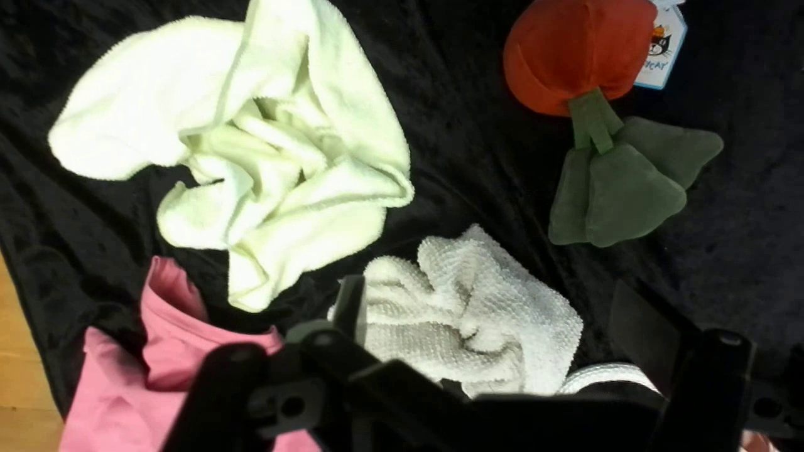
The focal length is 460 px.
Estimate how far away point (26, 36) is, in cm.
35.5
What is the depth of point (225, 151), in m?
0.311
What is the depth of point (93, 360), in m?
0.418
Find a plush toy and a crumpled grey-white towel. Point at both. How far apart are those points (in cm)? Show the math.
Plush toy: pixel (581, 53), depth ≈ 25.2 cm
Crumpled grey-white towel: pixel (465, 314), depth ≈ 31.0 cm
Offset across the image ≈ 16.3 cm
Depth offset = 31.0 - 25.2 = 5.8 cm
Straight-line distance = √(offset across the image² + depth offset²) = √(16.3² + 5.8²) = 17.3 cm
